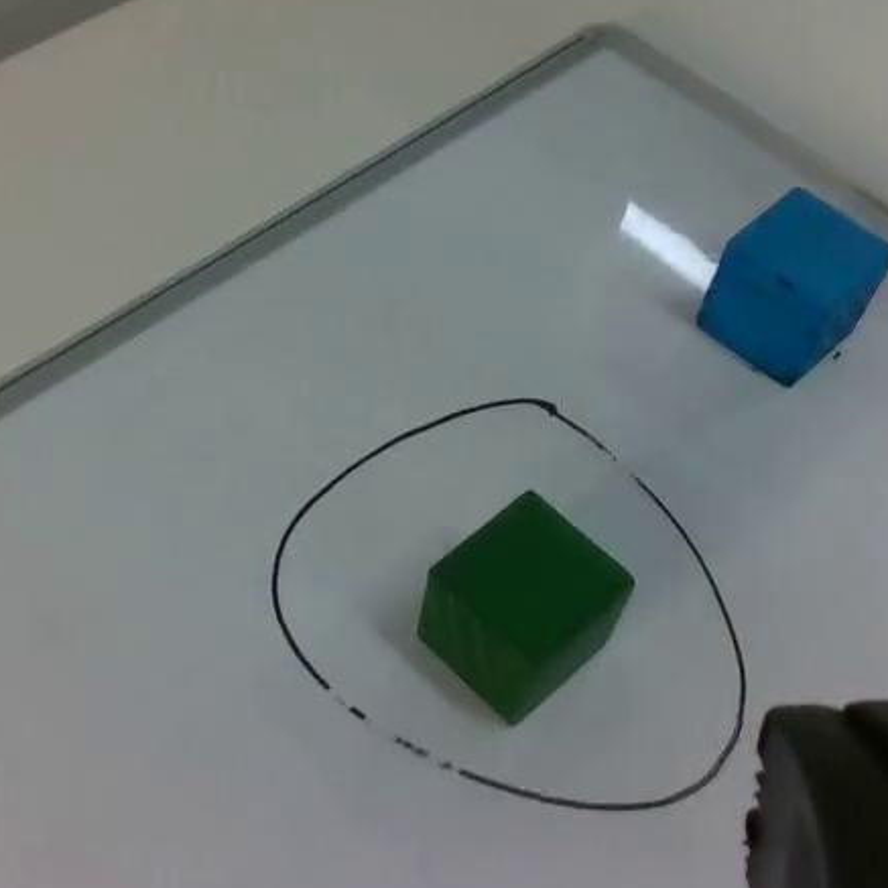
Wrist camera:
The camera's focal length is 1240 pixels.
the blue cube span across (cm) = 6.4
